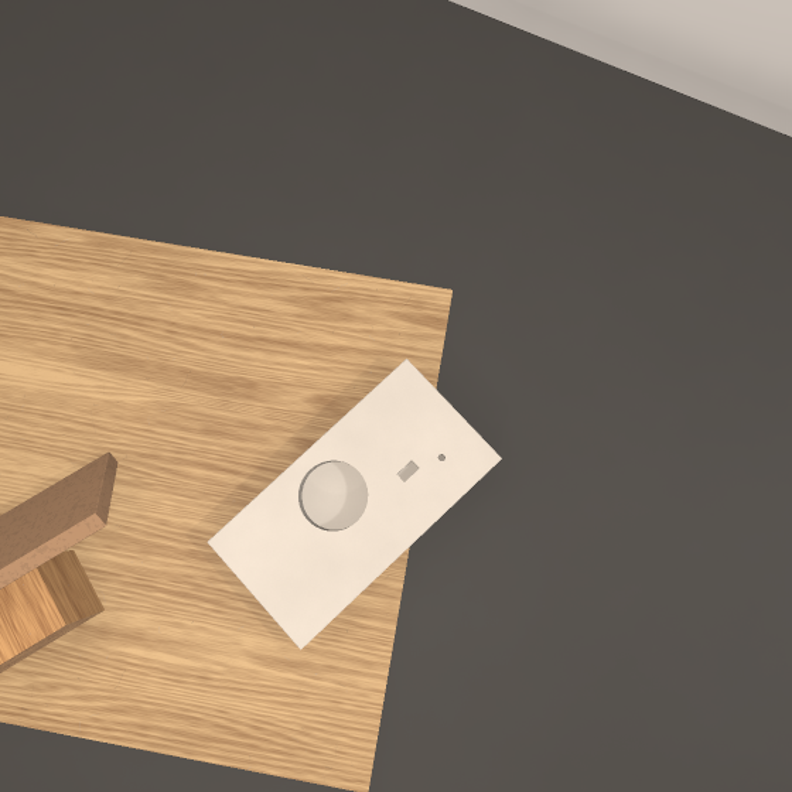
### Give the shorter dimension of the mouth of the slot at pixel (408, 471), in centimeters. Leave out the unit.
0.7

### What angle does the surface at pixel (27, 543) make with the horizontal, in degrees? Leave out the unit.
55

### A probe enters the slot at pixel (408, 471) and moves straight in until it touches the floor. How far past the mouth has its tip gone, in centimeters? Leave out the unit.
0.7

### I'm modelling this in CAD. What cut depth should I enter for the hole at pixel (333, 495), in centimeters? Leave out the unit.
1.5

